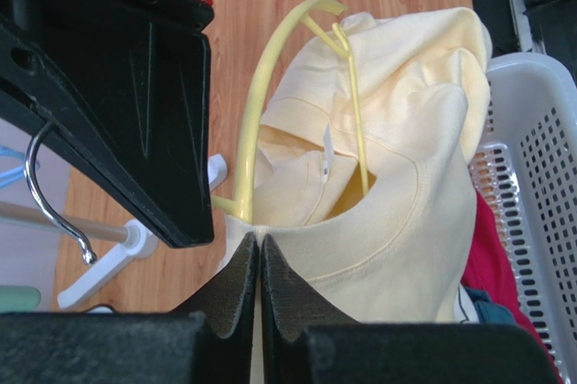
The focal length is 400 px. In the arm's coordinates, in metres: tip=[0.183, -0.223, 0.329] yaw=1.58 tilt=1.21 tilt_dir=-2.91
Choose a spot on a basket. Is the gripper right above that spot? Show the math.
Basket: pixel (539, 169)
Going straight down, the gripper lands at: (414, 286)
Error right in the picture ≈ 0.123 m
Error up in the picture ≈ 0.102 m
Picture right, in the arm's axes = (cos(yaw), sin(yaw)) = (cos(1.58), sin(1.58)) = (-0.009, 1.000)
Picture up, in the arm's axes = (-sin(yaw), cos(yaw)) = (-1.000, -0.009)
Move = error right * picture right + error up * picture up = 0.123 * (-0.009, 1.000) + 0.102 * (-1.000, -0.009) = (-0.103, 0.122) m
New position = tip + move = (0.183, -0.223) + (-0.103, 0.122) = (0.080, -0.101) m
Length of the move = sqrt((-0.103)^2 + 0.122^2) = 0.160 m
Lined up (within 0.02 m)? 0.160 >= 0.02, so no
